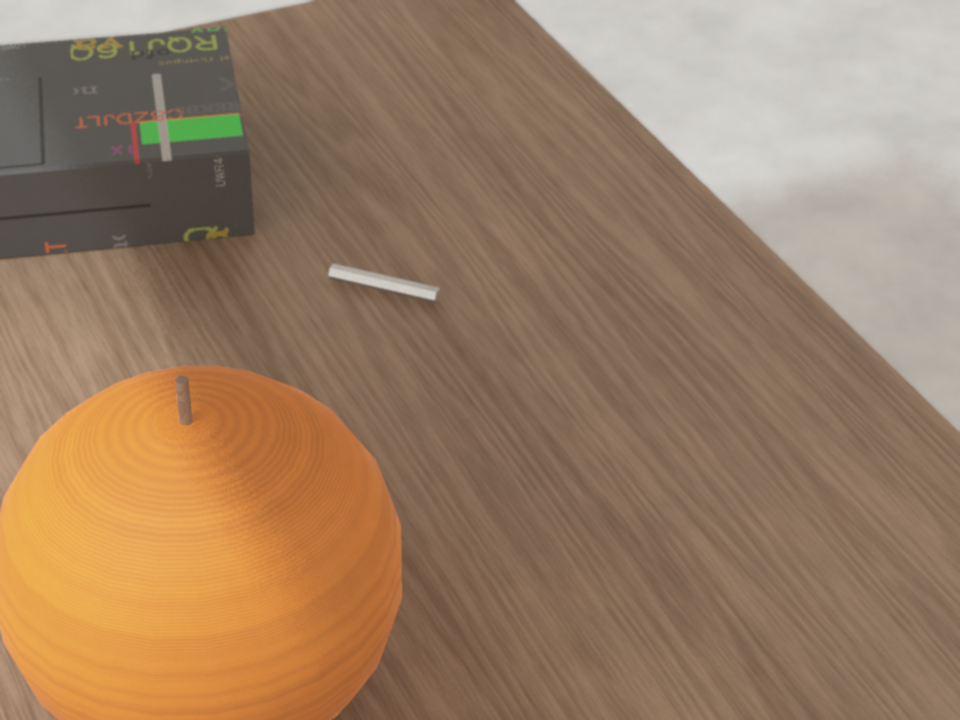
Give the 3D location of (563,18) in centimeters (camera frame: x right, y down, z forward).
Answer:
(5.3, -21.5, 125.6)

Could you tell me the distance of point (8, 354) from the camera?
0.518 metres

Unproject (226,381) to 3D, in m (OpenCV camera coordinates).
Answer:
(-0.050, 0.004, 0.393)

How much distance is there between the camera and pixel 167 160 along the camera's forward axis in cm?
54.1

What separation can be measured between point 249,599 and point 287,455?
0.030m

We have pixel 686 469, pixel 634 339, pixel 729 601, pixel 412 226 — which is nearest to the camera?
pixel 729 601

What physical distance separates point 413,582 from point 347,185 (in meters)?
0.166

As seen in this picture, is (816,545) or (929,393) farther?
(929,393)

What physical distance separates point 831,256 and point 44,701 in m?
0.729

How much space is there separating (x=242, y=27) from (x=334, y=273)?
0.483 ft

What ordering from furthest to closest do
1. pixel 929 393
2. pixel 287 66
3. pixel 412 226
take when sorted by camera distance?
pixel 929 393, pixel 287 66, pixel 412 226

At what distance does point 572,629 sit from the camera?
44.3 cm

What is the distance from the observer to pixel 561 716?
1.386ft

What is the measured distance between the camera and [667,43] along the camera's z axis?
4.043 feet

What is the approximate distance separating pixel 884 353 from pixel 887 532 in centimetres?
53.2

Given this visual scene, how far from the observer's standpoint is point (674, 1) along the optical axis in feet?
4.185

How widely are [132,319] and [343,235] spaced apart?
67 mm

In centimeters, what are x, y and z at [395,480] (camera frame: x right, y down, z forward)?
(-2.0, 2.9, 48.1)

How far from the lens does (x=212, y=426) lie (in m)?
0.379

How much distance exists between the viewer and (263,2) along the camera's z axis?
49.87 inches

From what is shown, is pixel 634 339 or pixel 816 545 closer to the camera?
pixel 816 545

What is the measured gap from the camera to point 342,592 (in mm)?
376
